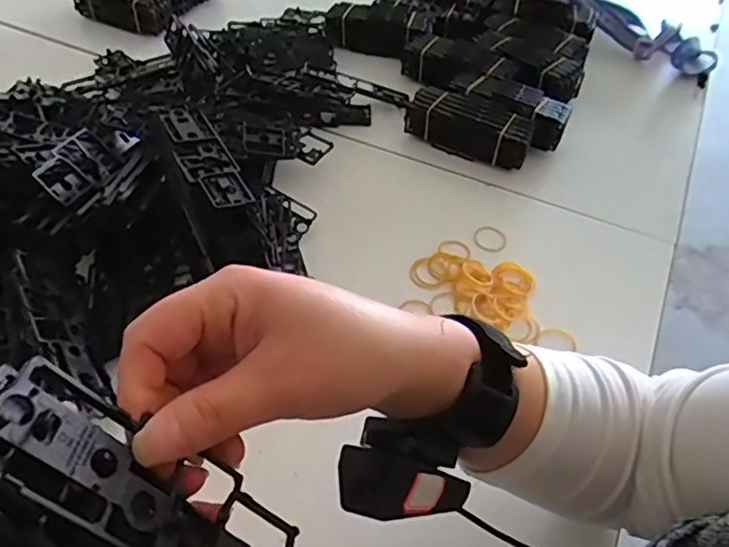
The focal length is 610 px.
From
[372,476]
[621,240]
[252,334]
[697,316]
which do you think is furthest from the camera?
[697,316]

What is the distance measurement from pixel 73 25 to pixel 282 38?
11.64 inches

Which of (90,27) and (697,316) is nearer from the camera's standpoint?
(90,27)

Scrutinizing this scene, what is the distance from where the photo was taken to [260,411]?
8.40 inches

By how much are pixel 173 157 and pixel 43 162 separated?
4.02 inches

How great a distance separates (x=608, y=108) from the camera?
0.83 meters

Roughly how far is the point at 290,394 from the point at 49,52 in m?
0.69

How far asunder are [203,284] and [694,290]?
5.379 feet

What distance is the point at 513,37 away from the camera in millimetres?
722

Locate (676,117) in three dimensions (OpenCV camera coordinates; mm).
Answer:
(416, -208, 798)

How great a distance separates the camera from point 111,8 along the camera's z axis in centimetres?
75.3

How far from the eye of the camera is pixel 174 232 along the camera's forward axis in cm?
51.6

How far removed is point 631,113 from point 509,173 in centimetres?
32.7

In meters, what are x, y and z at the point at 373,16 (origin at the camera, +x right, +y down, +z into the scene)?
(0.011, -0.303, 0.714)

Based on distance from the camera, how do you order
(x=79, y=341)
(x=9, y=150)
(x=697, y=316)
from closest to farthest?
(x=79, y=341) → (x=9, y=150) → (x=697, y=316)

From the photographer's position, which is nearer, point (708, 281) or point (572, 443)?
point (572, 443)

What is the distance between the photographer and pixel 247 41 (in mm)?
686

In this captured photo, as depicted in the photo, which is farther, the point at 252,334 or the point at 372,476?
the point at 372,476

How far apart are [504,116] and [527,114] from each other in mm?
27

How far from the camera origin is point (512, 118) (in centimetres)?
61.1

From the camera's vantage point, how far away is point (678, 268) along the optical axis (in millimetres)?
1648

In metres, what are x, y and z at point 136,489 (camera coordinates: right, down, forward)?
(-0.071, 0.067, 0.191)

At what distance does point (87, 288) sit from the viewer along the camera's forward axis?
494mm
